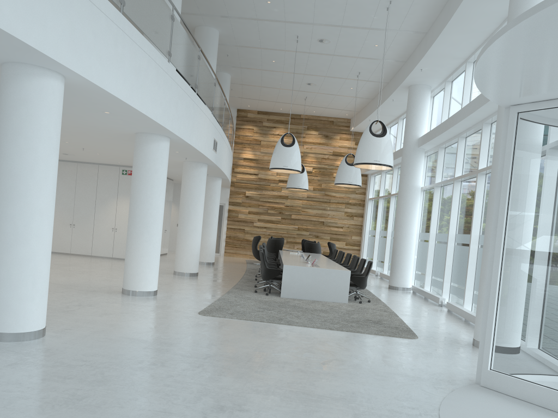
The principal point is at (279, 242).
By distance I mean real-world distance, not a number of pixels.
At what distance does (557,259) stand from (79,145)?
10614 millimetres

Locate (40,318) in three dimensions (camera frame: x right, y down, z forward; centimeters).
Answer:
(-280, 89, 566)

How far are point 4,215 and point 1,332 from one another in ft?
4.29

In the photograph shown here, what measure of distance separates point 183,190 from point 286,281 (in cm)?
426

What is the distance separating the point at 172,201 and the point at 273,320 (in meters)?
15.2

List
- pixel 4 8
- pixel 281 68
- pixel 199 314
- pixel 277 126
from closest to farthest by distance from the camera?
pixel 4 8, pixel 199 314, pixel 281 68, pixel 277 126

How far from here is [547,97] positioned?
16.0 feet

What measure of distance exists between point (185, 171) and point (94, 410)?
9.83m

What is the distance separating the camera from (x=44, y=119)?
545cm

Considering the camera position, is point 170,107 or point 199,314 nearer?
point 199,314

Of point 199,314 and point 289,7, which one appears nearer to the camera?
point 199,314

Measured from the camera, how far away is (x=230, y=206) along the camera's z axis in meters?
22.0

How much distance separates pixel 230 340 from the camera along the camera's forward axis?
643cm

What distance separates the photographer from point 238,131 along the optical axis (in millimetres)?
21844

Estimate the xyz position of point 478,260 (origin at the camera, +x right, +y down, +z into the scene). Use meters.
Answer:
(4.30, 0.39, 10.44)

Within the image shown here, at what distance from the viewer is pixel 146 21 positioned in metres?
7.28

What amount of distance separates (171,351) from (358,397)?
2262 millimetres

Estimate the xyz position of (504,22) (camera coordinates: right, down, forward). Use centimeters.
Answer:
(455, -445, 974)

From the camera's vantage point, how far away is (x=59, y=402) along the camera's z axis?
388 cm

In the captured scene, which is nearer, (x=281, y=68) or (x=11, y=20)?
(x=11, y=20)

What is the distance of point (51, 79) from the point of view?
18.0 feet

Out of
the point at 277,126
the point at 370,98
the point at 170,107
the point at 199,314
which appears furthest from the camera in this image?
the point at 277,126

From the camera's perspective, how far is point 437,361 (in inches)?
249
